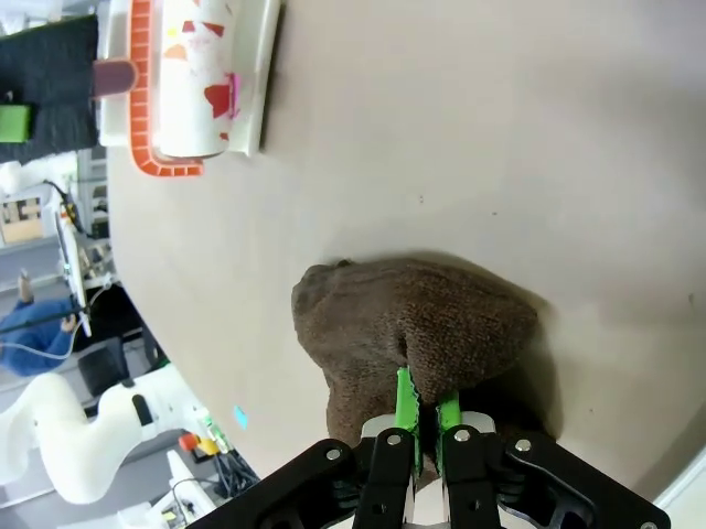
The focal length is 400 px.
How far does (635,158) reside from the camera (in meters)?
0.110

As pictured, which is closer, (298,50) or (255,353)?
(298,50)

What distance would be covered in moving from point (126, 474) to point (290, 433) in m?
3.267

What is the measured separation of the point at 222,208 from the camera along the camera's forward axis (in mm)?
308

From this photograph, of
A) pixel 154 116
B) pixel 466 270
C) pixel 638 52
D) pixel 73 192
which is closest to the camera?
pixel 638 52

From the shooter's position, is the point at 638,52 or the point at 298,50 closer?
the point at 638,52

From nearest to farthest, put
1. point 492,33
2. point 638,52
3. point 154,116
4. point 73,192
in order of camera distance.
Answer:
point 638,52, point 492,33, point 154,116, point 73,192

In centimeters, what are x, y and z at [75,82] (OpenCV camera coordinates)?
(-15.0, -10.7, 16.8)

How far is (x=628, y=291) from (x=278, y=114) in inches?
8.36

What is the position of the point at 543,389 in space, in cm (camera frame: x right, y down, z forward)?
(8.4, 4.8, 15.4)

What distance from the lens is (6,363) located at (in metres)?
1.611

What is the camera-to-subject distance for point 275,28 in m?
0.215

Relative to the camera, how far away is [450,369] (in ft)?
0.409

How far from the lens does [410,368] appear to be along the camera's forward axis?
0.423ft

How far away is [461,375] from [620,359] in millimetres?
68

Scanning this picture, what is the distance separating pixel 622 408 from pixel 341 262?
0.160m

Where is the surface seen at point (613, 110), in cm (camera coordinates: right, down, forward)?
(9.3, -5.8, 11.1)

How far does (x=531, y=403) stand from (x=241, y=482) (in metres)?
0.764

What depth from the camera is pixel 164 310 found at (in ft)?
1.594

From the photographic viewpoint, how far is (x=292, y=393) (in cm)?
29.8

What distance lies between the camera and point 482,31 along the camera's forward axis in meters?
0.136

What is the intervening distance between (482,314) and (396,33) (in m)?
0.132

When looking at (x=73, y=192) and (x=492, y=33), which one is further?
(x=73, y=192)
